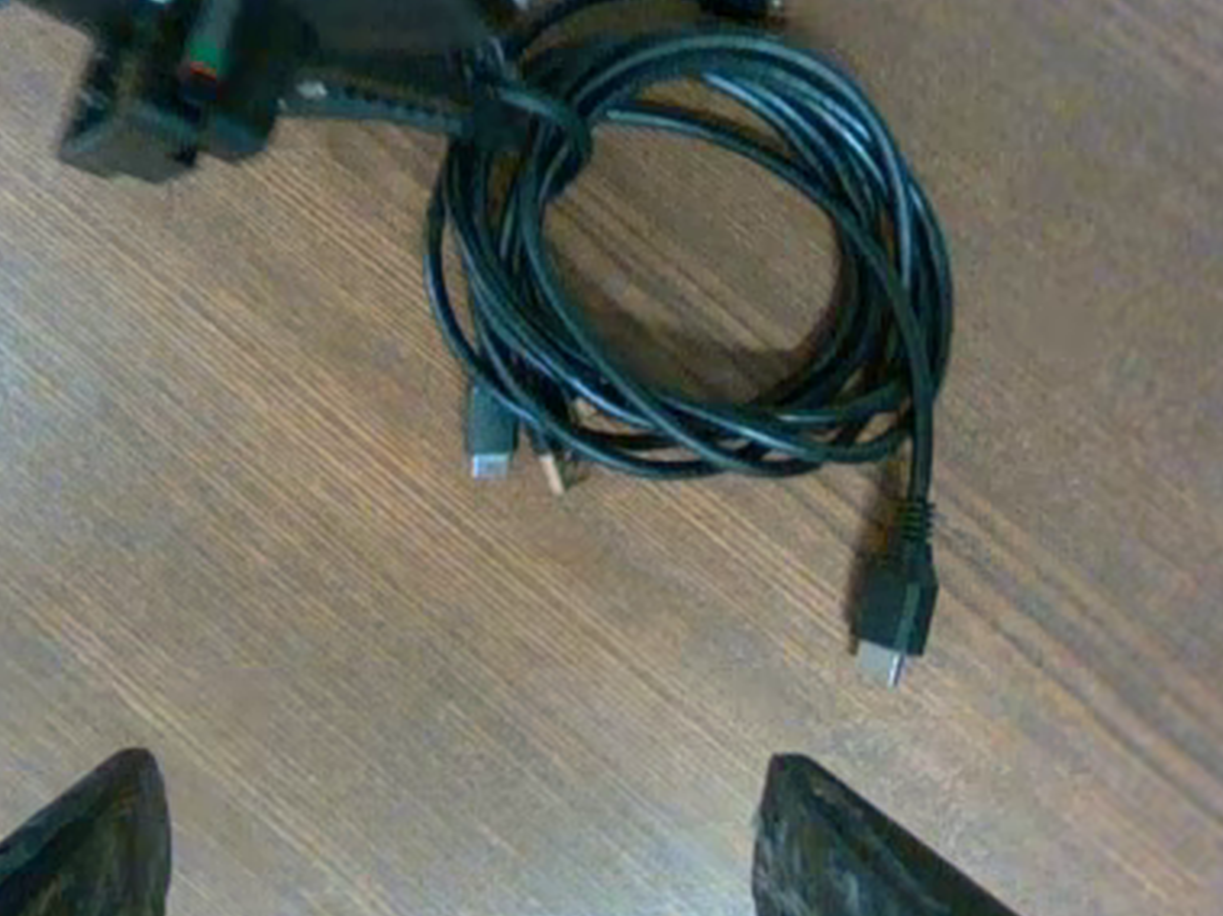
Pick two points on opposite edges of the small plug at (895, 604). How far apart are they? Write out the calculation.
Real size ≈ 5.4 cm
Edges: (879, 679), (919, 500)
Apparent size = √((919 − 879)² + (679 − 500)²) = 183 px
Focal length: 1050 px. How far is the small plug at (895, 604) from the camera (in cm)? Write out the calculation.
Depth = focal length × real size / apparent size = 1050 × 5.4 / 183 = 31.0 cm
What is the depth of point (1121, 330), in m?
0.313
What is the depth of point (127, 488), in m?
0.318
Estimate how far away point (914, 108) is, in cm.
32.2
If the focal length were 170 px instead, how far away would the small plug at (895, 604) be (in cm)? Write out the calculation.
Depth = focal length × real size / apparent size = 170 × 5.4 / 183 = 5.0 cm
